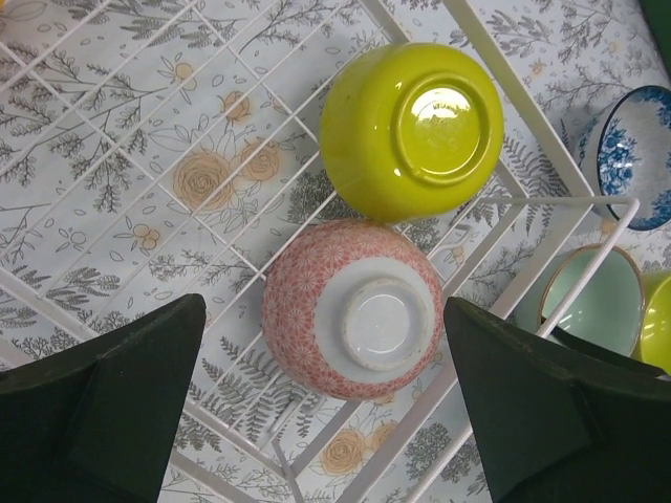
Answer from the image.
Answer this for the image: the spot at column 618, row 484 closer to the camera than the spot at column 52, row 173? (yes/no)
yes
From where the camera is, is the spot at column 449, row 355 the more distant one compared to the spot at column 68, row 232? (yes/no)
yes
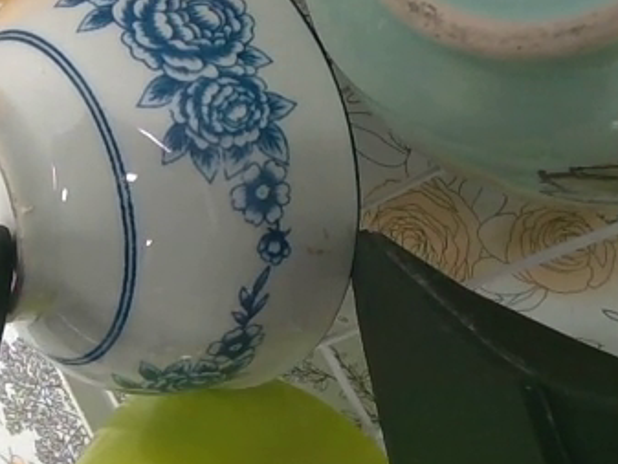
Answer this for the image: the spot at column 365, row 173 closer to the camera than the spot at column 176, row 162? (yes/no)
no
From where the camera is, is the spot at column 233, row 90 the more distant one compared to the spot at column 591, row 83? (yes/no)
yes
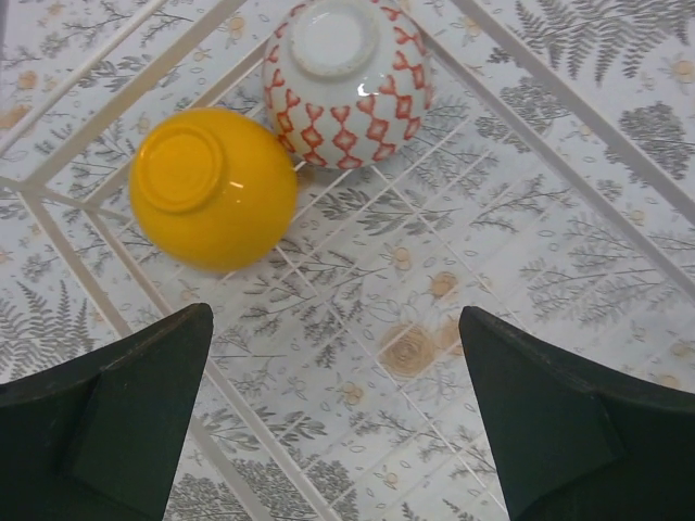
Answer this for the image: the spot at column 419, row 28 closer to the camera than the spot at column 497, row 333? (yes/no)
no
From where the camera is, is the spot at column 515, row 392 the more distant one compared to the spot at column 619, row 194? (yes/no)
no
